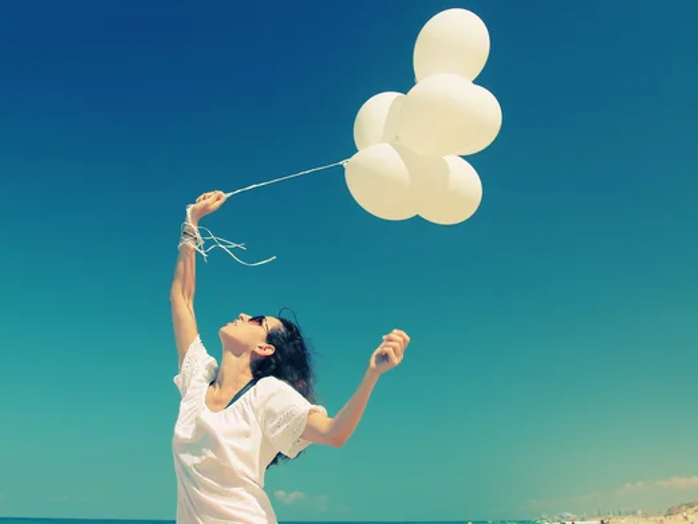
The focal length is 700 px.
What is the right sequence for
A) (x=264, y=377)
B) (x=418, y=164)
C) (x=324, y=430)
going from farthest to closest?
1. (x=418, y=164)
2. (x=264, y=377)
3. (x=324, y=430)

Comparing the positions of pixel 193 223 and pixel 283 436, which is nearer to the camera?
pixel 283 436

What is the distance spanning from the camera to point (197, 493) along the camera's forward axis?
267 cm

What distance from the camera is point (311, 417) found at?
8.87 ft

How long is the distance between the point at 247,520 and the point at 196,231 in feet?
5.05

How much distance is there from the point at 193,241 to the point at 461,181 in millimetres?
1569

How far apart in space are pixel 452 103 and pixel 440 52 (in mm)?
574

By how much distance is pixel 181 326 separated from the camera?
336 centimetres

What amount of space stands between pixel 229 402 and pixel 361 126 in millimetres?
2196

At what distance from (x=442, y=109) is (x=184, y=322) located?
69.6 inches

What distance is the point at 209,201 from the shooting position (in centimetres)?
368

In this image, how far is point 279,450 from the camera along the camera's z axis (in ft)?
9.17

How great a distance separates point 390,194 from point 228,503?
1.95 metres

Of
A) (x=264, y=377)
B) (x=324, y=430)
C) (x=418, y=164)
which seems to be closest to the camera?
(x=324, y=430)

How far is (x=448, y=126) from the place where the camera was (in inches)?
150

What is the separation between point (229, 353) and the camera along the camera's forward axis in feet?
10.4

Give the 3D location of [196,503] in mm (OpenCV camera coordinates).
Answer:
(-585, 924, 2672)

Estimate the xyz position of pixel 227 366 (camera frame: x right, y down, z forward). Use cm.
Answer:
(-54, 47, 312)

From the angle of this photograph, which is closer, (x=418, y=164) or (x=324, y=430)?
(x=324, y=430)

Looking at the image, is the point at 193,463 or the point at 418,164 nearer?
the point at 193,463

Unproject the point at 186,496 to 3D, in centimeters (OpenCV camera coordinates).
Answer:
(-63, 92, 273)

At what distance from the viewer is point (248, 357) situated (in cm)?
320

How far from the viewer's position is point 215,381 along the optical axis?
3.14 m
